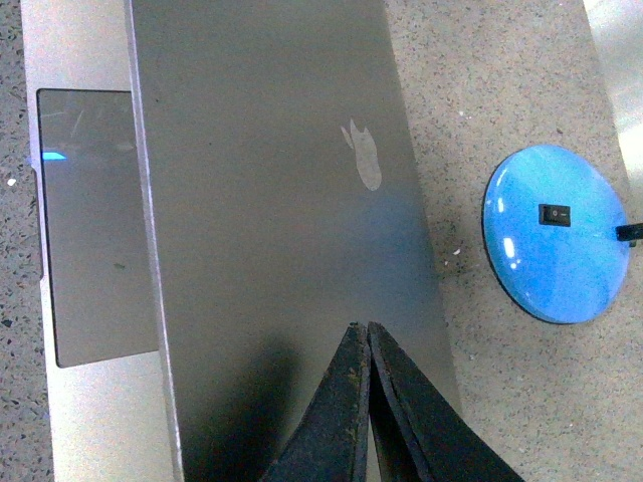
Input: How far away does the spot at column 9, row 117 sit from the point where this was shot? (in centimeters)
Output: 19.6
Input: Is the spot at column 506, row 36 or the spot at column 289, row 336 the nearer one?
Output: spot at column 289, row 336
Input: What's the spatial distance between the spot at column 168, row 213 and the spot at column 289, row 336? (in centimeters)
Output: 4.2
